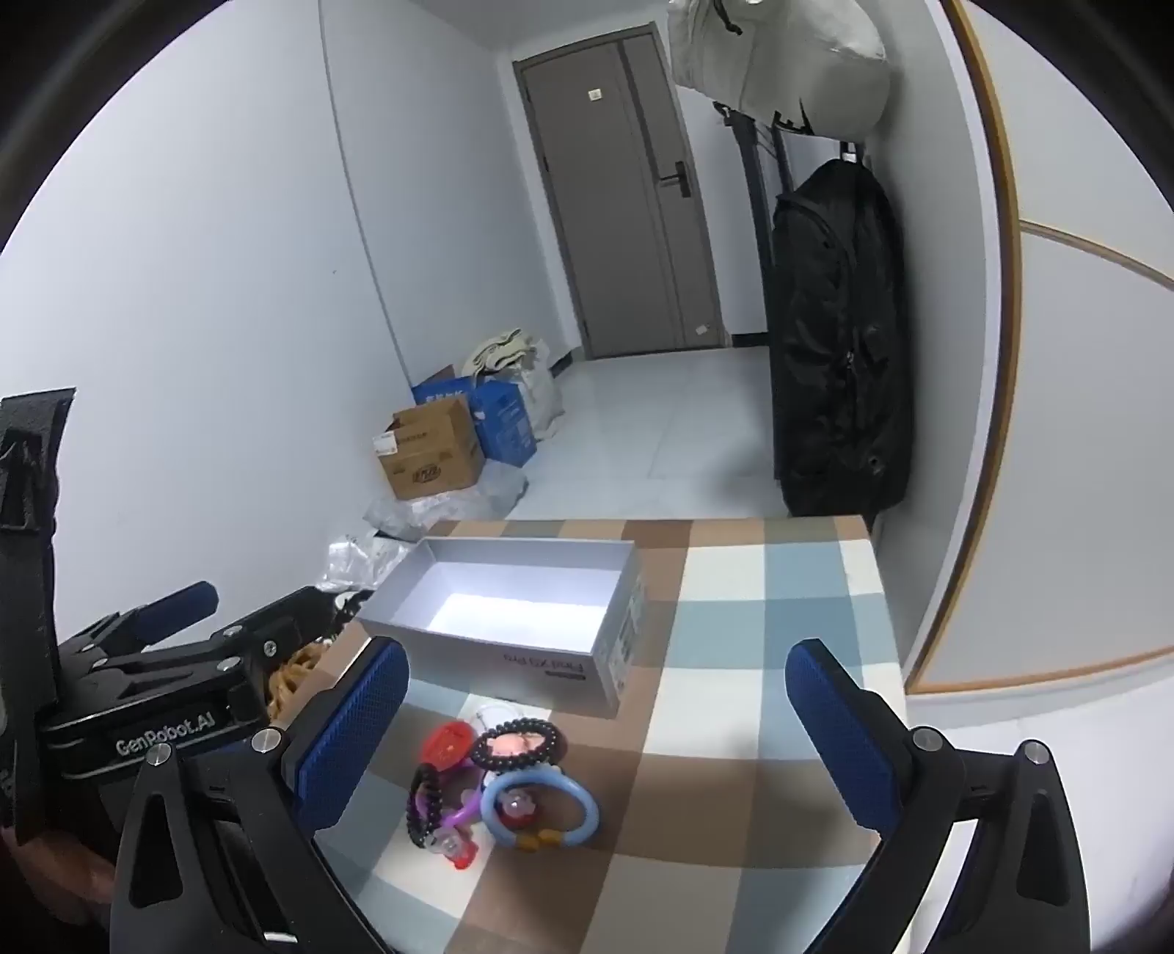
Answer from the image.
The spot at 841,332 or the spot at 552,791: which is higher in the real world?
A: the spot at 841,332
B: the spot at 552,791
A
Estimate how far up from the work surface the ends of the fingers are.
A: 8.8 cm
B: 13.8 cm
B
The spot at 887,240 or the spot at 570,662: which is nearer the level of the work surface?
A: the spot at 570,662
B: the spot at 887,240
A
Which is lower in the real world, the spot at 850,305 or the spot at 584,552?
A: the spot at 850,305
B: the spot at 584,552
B
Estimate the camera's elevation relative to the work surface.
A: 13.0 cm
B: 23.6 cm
B
